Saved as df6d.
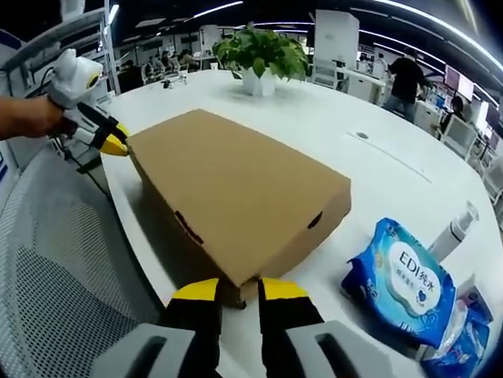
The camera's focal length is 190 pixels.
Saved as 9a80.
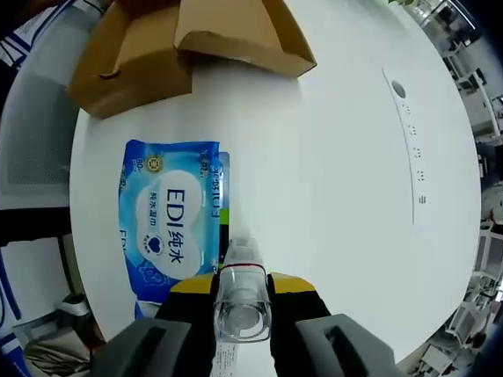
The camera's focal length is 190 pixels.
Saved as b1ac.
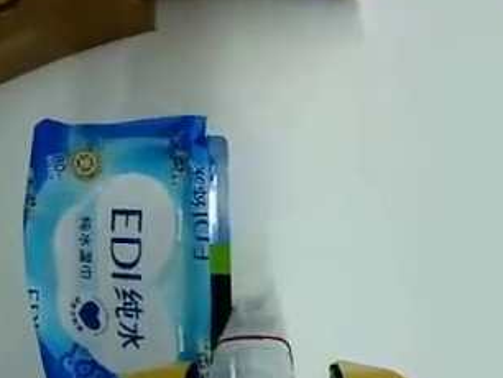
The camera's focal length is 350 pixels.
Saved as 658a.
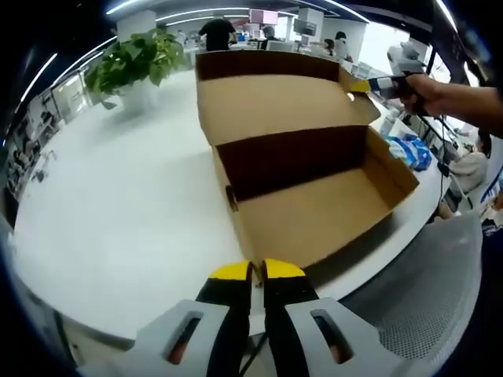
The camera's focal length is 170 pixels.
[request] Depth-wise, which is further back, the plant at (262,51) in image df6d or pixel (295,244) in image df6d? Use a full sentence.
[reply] Between the plant at (262,51) in image df6d and pixel (295,244) in image df6d, the greater distance from the camera belongs to the plant at (262,51) in image df6d.
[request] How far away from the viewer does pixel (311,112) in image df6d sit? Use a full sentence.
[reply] The camera is separated from pixel (311,112) in image df6d by 60 centimeters.
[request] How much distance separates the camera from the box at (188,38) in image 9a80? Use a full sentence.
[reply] The box at (188,38) in image 9a80 is at a depth of 11 centimeters.
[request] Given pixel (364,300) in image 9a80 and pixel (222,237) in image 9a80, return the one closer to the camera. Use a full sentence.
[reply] Between pixel (364,300) in image 9a80 and pixel (222,237) in image 9a80, the one more in the foreground is pixel (222,237) in image 9a80.
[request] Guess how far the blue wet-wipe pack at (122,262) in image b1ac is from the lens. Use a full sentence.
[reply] Seen from the camera, the blue wet-wipe pack at (122,262) in image b1ac lies at a depth of 17 centimeters.
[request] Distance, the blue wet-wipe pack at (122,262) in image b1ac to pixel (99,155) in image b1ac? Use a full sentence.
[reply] The Euclidean distance from the blue wet-wipe pack at (122,262) in image b1ac to pixel (99,155) in image b1ac measures 6 centimeters.
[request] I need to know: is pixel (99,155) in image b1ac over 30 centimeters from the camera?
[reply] Nope
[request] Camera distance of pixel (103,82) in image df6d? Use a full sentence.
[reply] Pixel (103,82) in image df6d appears at a camera distance of 140 centimeters.
